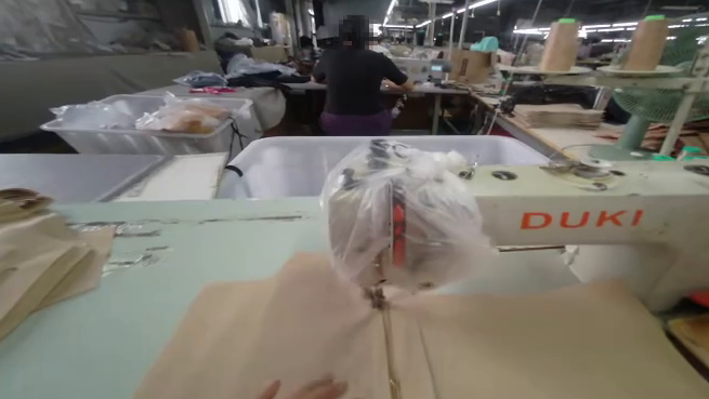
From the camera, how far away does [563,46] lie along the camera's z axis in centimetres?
48.8

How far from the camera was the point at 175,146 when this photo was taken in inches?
59.60

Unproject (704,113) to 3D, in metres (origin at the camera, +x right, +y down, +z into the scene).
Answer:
(0.847, -0.274, 0.658)

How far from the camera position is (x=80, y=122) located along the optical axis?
5.146ft

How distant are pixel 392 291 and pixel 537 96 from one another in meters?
1.463

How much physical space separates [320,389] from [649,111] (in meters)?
1.082

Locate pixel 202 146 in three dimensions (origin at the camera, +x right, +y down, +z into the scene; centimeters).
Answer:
(-59.2, -28.7, 144.5)

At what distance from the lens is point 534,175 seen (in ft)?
0.878

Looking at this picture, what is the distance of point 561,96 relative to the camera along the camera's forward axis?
53.82 inches

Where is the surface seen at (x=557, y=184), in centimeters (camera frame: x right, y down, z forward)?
(16.7, -1.5, 25.0)

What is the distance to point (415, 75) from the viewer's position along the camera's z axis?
6.832 feet

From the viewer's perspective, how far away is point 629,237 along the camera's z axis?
0.866 feet

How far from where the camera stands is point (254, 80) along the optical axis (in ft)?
7.042

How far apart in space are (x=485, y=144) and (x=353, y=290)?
3.465 ft

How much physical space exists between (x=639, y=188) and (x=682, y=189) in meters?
0.043

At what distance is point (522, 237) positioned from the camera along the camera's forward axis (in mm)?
265

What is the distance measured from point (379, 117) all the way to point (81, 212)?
1.495 metres
